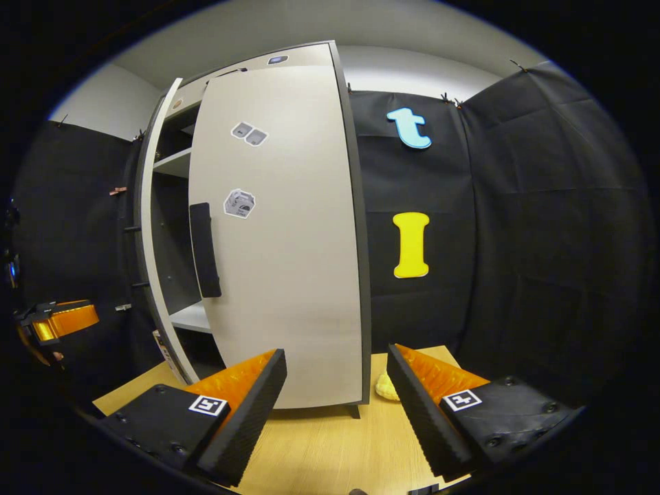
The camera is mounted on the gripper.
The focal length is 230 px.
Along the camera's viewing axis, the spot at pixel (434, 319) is 100.0 cm out.
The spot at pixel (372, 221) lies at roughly 97.1 cm from the camera.
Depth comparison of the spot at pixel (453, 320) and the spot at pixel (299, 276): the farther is the spot at pixel (453, 320).
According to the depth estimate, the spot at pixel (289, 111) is 26.4 cm from the camera.
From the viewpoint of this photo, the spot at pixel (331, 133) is 27.6 cm away.
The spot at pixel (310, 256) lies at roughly 29.0 cm from the camera.
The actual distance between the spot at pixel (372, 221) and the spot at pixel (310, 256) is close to 73.0 cm.
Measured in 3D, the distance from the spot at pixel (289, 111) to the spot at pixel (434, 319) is 115.8 cm.
